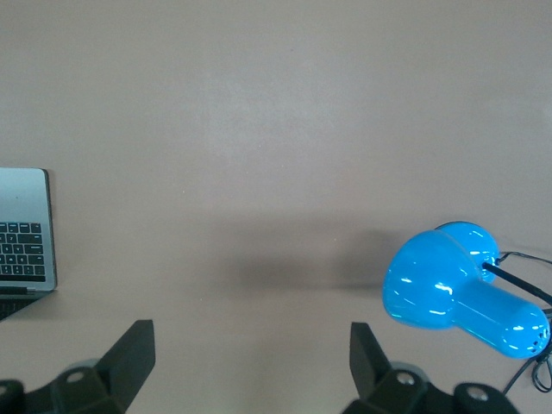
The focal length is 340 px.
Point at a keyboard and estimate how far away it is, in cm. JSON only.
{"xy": [21, 249], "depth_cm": 56.4}
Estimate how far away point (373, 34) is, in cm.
52.5
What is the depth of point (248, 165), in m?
0.555
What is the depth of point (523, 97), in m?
0.542
